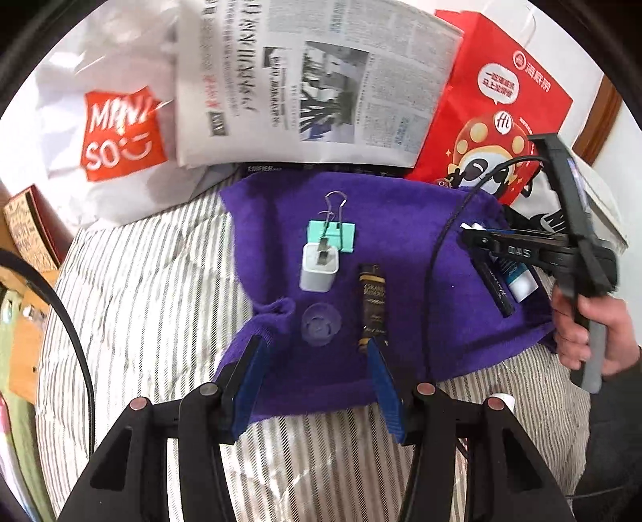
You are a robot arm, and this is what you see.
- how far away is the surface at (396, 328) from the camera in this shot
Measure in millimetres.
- 192 mm
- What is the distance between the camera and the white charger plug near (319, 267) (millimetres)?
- 179 mm
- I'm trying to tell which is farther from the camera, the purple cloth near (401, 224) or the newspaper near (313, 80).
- the purple cloth
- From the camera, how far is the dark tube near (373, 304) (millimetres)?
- 189 mm
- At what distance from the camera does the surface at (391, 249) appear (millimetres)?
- 237 mm
